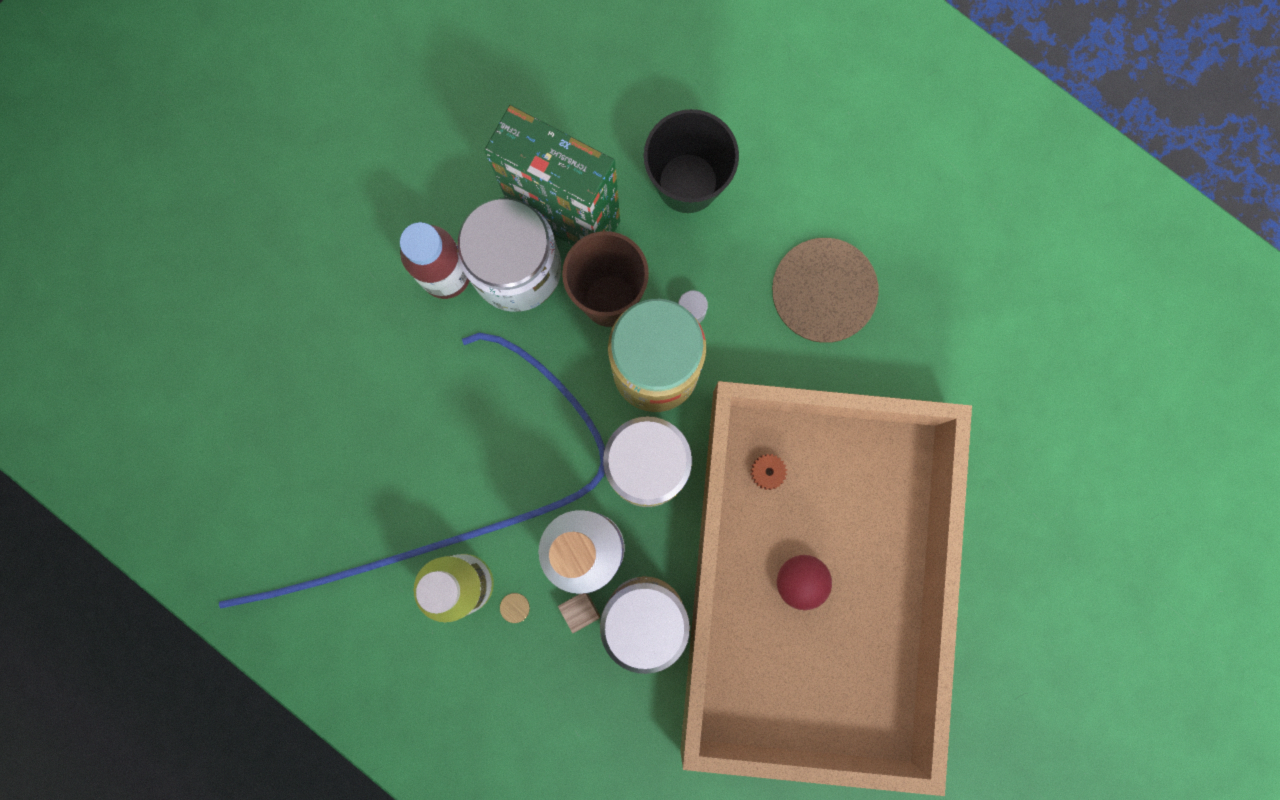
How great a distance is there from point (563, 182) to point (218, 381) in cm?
37.5

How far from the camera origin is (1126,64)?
186.7 cm

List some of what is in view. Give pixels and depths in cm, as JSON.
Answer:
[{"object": "cylinder", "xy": [694, 304], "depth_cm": 101.3}]

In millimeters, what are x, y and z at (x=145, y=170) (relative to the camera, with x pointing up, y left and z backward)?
(199, 429, -1058)

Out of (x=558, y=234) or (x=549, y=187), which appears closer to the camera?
(x=549, y=187)

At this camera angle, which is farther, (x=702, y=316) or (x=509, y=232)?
(x=702, y=316)

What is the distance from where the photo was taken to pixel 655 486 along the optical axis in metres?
0.906

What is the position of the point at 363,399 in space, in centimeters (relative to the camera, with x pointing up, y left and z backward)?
(0.0, 23.5, -103.7)

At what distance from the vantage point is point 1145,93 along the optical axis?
6.108 feet

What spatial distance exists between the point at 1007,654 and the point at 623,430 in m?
0.383

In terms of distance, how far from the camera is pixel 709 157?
1042mm

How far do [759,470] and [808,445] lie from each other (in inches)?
2.00

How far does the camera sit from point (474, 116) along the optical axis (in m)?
1.062

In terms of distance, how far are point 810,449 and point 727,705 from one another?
223mm

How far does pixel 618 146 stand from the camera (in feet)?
3.472

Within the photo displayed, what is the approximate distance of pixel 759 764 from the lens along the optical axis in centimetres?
93.1

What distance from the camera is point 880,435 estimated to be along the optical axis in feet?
3.375

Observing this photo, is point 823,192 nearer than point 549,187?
No
